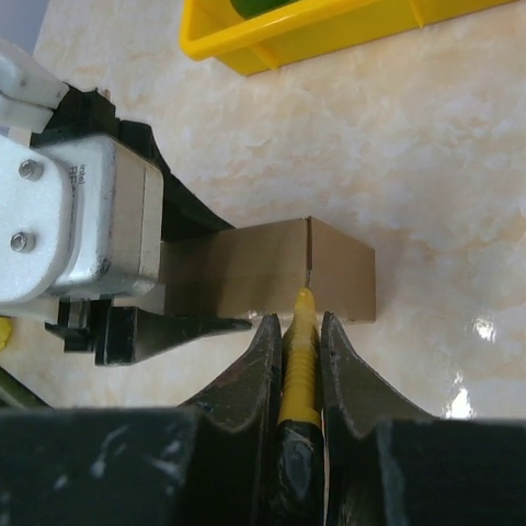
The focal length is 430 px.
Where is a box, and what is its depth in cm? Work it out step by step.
Location: (241, 273)
Opposite edges: (255, 318), (257, 226)
Apparent size = √((257 − 255)² + (318 − 226)²) = 92 px
Real size ≈ 5.0 cm
Distance from the camera = focal length × real size ÷ apparent size = 430 × 5.0 ÷ 92 = 23.4 cm
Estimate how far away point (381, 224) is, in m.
0.300
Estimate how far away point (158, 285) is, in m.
0.266
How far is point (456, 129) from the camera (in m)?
0.284
